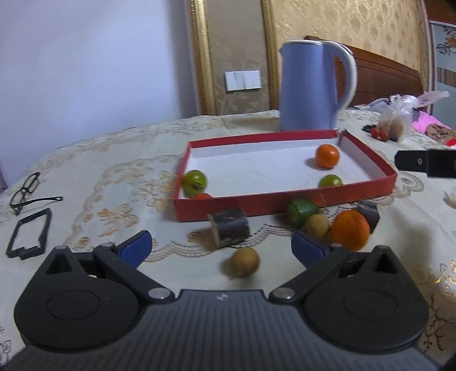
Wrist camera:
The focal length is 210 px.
To get the blue kettle out of the picture by the shortest sideways route, do I slide it left or right?
=> right
Is a rightward move in the image the correct choice for getting from the small red tomato @ column 203, row 195 to the green fruit @ column 301, row 209?
=> yes
Which way could the blue kettle slide in the image and risk hitting the small red tomato @ column 203, row 195, left or right?
=> left
Should the camera pan right to bring the large orange @ column 349, row 233 to the centre of the shot?
=> yes
If this photo were rotated a quarter turn clockwise, which part would the green fruit @ column 301, row 209 end up in, top or bottom?
=> bottom
Moving at the same steady speed straight from the camera, which could the gripper reach first, the blue kettle or the small red tomato @ column 203, row 195?
=> the small red tomato
